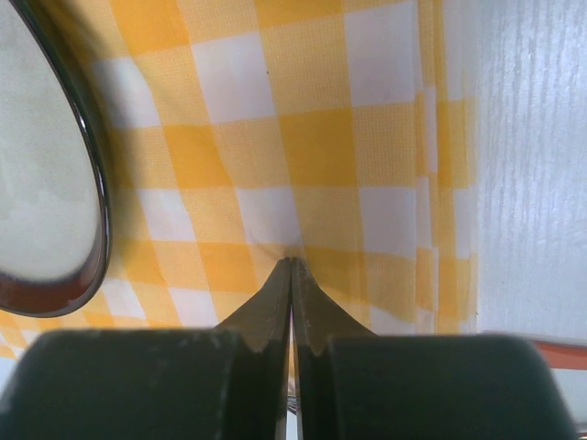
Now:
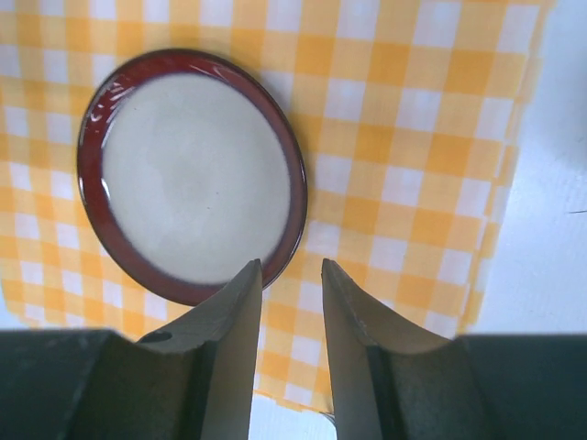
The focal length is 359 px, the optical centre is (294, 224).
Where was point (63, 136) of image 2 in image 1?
out of view
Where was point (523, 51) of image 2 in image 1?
out of view
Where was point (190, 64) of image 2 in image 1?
out of view
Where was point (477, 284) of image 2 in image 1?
[444, 80]
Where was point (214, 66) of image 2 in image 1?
out of view
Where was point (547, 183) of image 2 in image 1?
out of view
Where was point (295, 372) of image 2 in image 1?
hidden
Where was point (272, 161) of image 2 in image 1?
out of view
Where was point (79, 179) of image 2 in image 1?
out of view
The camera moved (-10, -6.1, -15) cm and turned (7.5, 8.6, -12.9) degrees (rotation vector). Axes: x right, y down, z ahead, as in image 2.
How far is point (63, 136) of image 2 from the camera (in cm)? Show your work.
In image 1: out of view, so can't triangulate
Estimated depth: about 31.7 cm
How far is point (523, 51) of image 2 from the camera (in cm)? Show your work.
In image 1: out of view, so can't triangulate
Estimated depth: about 21.4 cm
